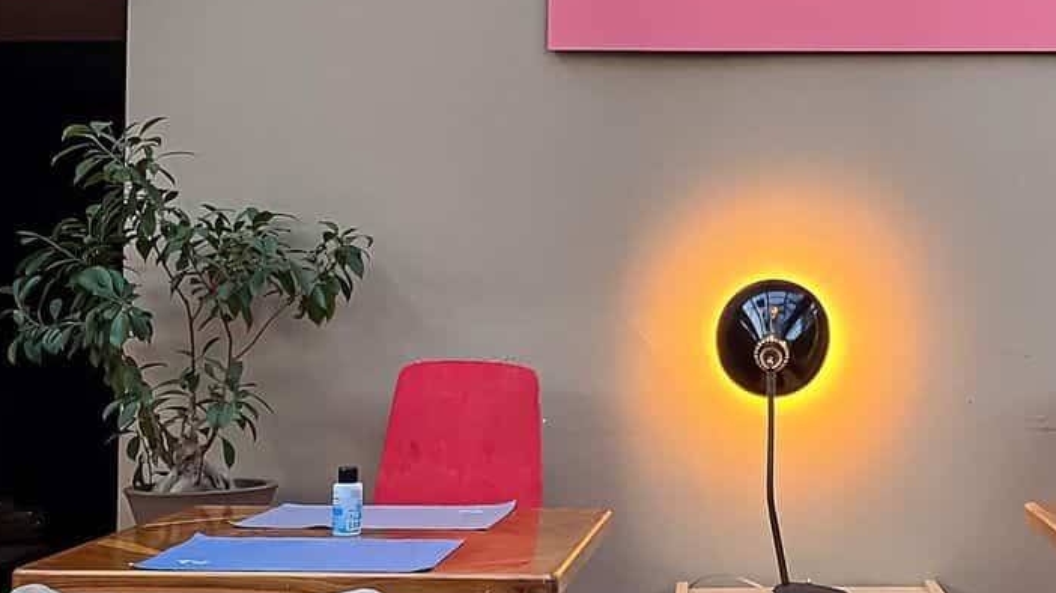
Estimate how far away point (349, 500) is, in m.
3.04
